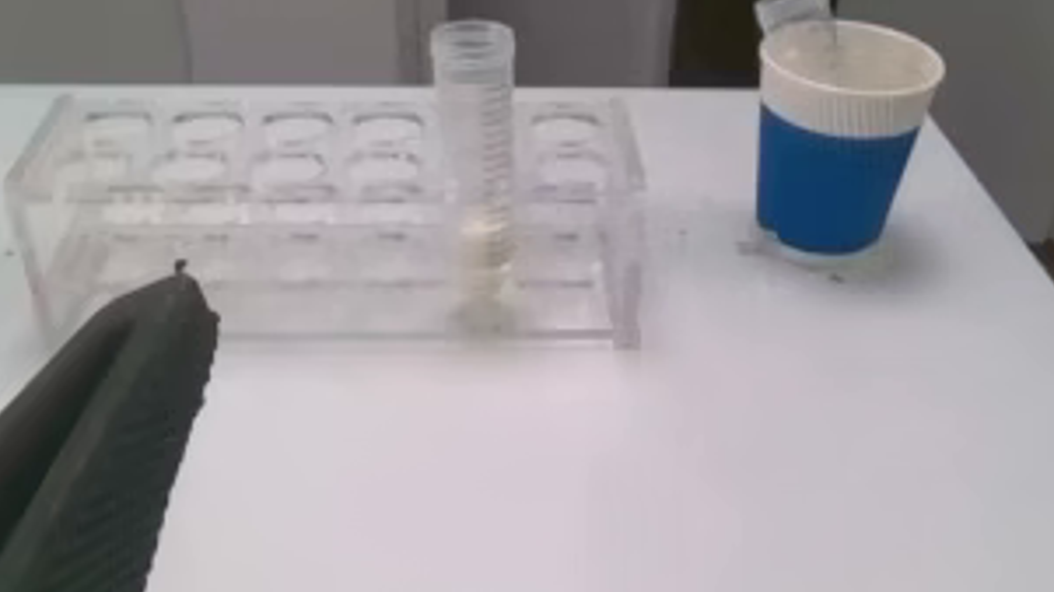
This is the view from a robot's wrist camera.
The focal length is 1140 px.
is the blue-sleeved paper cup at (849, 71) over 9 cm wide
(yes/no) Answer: no
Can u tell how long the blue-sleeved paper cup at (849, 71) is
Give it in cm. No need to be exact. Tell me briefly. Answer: About 10 cm, I think.
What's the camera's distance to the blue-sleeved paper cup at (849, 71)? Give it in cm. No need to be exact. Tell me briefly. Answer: Around 51 cm.
